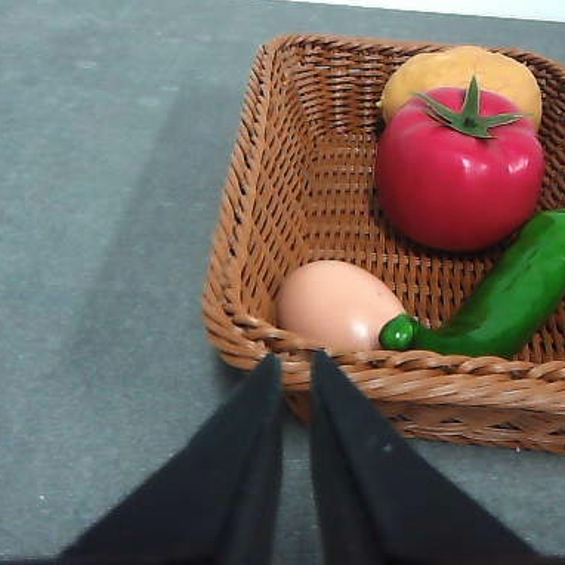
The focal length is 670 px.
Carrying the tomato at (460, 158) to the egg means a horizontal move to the left in the frame.
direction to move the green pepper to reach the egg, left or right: left
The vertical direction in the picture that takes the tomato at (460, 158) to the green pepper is down.
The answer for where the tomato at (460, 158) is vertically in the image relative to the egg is up.
